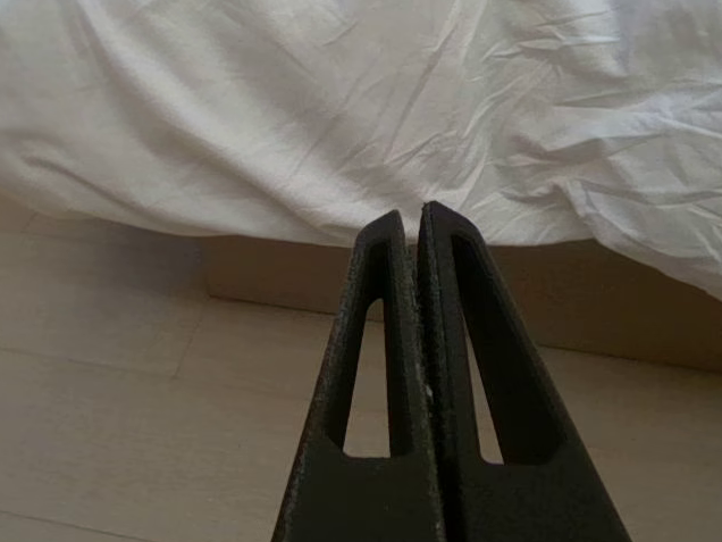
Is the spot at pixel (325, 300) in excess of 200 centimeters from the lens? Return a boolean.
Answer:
false
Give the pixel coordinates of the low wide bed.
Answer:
(643, 308)
